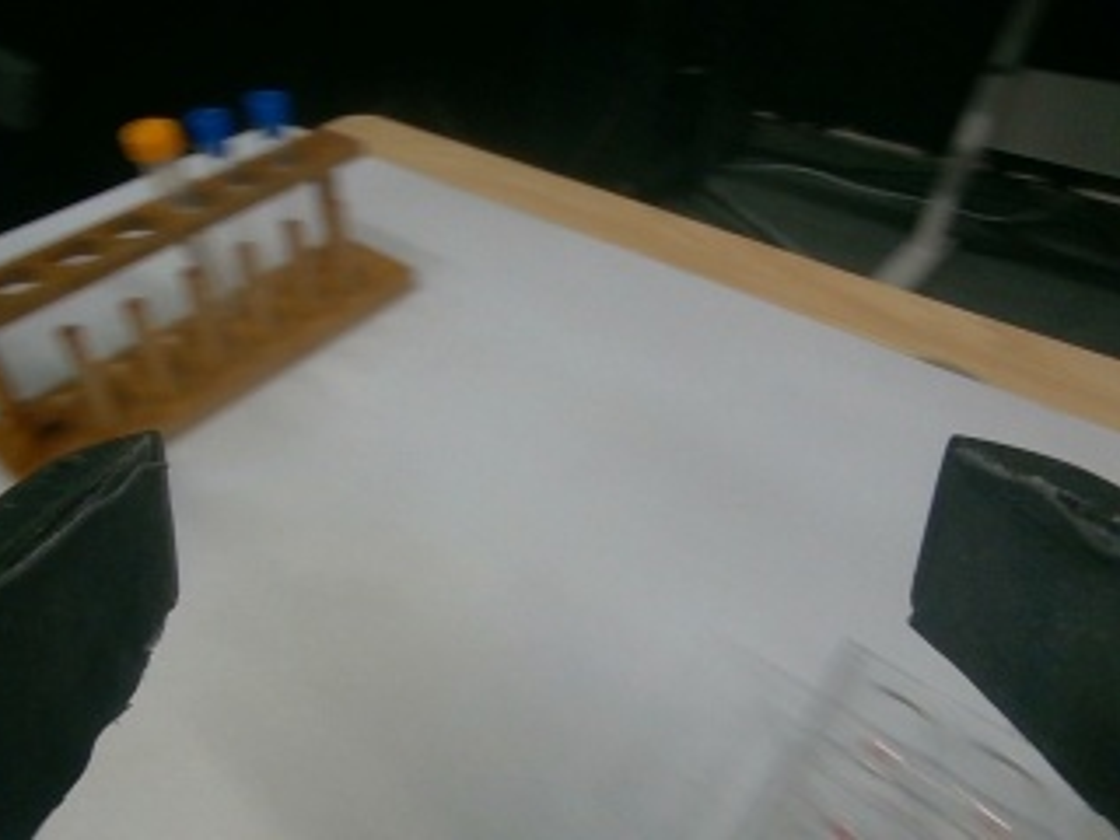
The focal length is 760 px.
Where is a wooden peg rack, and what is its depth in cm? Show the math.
Position in the image: (190, 365)
Opposite edges: (122, 215), (207, 411)
Apparent span = √((207 - 122)² + (411 - 215)²) = 214 px
Actual span ≈ 10.3 cm
Distance from the camera = focal length · actual span / apparent span = 760 · 10.3 / 214 = 36.6 cm
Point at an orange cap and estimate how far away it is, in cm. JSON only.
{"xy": [152, 141], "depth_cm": 34.2}
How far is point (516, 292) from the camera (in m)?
0.462
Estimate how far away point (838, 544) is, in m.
0.318
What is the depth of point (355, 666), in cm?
28.2
